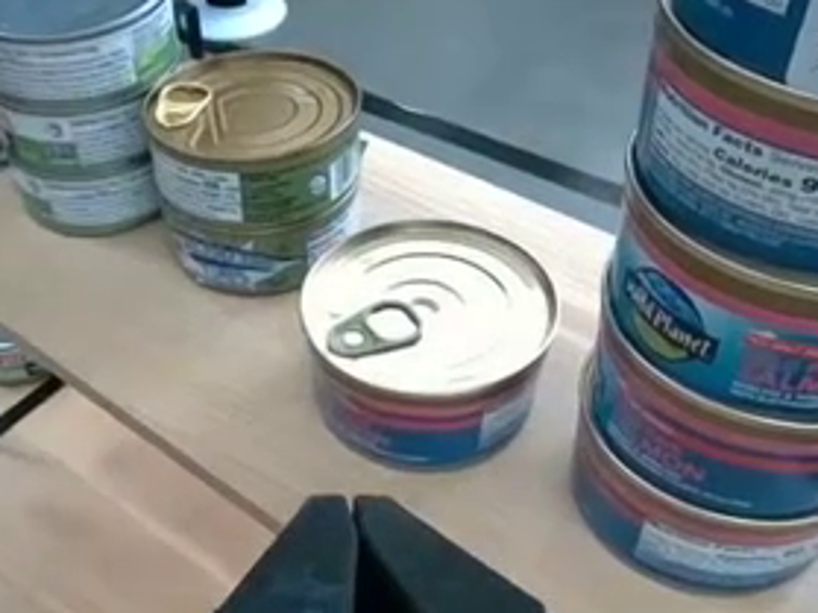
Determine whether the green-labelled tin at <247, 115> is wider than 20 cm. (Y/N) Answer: N
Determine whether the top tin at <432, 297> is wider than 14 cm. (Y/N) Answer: N
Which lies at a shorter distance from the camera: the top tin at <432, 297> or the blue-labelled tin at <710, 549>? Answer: blue-labelled tin
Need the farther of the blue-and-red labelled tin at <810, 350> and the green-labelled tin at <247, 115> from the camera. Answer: green-labelled tin
